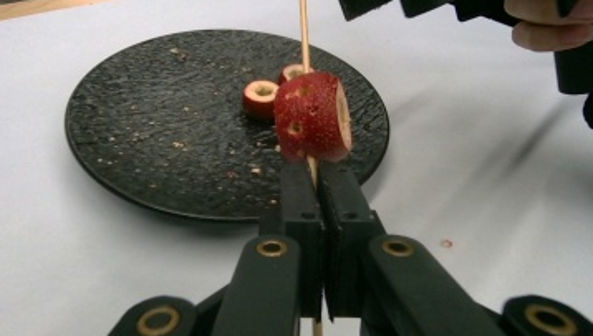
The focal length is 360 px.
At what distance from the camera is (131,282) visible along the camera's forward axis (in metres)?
0.165

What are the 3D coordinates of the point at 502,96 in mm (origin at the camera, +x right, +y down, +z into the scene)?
(187, -65, 337)

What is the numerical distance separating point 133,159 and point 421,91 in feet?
0.813

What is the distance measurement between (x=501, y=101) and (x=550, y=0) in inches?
6.43

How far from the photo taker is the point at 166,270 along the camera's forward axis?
17.2 centimetres

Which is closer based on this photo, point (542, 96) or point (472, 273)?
point (472, 273)

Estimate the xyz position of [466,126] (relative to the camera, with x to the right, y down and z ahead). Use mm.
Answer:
(136, -33, 296)

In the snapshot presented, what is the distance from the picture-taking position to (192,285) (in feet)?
0.552

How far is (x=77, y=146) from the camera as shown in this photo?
0.620 feet

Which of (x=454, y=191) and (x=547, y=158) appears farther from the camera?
(x=547, y=158)

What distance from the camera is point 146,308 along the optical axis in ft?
0.194

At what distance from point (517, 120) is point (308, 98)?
280mm

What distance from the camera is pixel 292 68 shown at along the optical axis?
0.876 feet

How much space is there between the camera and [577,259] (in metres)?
0.213

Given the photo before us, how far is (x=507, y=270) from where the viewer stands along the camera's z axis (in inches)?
7.92

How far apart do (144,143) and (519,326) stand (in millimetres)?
204

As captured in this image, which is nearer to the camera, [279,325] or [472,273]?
[279,325]
